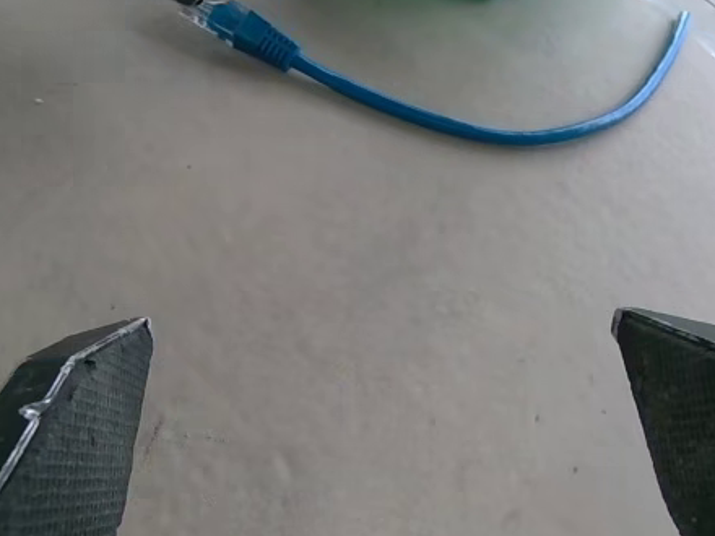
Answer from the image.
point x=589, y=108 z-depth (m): 0.248
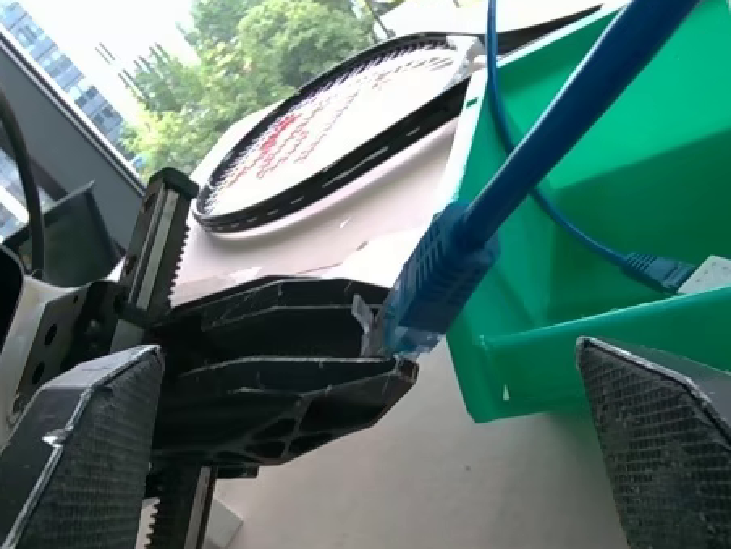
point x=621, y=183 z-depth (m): 0.303
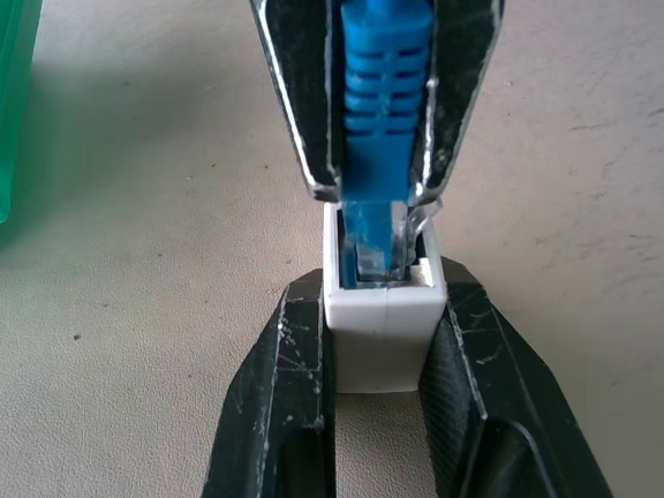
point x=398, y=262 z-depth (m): 0.071
